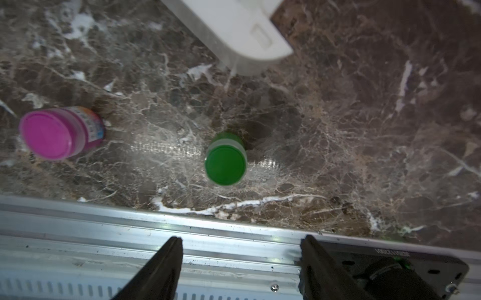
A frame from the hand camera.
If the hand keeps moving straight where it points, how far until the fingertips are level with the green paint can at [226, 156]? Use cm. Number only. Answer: 4.6
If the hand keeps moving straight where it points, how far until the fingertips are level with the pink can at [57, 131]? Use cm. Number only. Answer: 4.4
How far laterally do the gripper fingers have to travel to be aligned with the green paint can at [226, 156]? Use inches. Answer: 0.4 left
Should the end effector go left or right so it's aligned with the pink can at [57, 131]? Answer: left
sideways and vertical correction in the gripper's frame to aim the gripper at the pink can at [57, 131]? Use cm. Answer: 12.4 left, then 4.8 up
